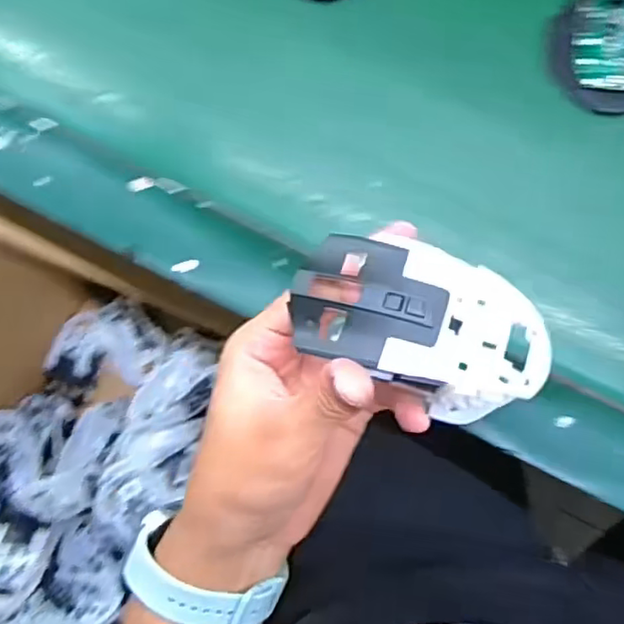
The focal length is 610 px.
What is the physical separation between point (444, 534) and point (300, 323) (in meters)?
0.28

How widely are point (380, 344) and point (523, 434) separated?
0.14m

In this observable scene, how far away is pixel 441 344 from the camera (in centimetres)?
23.4

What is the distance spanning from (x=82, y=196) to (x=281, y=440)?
258 millimetres

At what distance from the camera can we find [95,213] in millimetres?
419

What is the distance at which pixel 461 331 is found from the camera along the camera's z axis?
0.788 feet

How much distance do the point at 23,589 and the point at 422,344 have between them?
1.990ft

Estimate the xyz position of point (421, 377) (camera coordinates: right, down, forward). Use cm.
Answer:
(4.5, 2.7, 23.6)

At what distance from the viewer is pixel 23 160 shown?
0.44 metres

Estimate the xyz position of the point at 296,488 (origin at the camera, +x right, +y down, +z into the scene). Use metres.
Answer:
(-0.004, 0.074, 0.254)

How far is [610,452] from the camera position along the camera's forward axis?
32.2 cm

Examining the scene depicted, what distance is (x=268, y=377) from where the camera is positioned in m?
0.27

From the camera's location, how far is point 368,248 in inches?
10.05

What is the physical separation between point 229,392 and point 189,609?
10.2cm

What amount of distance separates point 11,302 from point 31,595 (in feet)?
1.11

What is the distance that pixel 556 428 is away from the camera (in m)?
0.33

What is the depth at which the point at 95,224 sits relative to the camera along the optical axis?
41.8 centimetres

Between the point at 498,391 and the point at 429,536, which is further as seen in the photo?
the point at 429,536

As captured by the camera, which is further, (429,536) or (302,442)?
(429,536)

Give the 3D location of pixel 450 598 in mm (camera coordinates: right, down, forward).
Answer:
(107, 216, 436)
